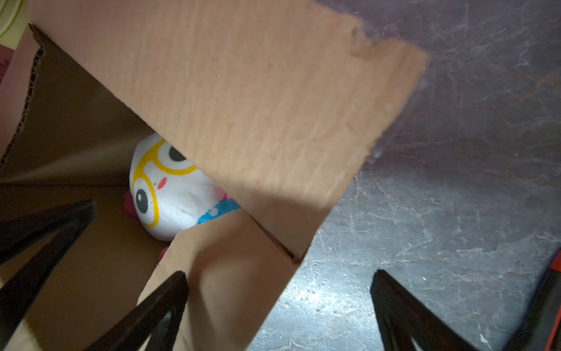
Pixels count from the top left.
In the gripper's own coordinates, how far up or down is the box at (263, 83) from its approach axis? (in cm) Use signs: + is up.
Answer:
8.2
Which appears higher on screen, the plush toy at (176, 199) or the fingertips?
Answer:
the plush toy at (176, 199)
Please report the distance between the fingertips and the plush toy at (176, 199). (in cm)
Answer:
12.7
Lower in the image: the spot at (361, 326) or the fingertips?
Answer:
the spot at (361, 326)
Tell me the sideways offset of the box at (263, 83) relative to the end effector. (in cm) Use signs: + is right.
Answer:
-0.3
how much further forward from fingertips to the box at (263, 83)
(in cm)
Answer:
0.7
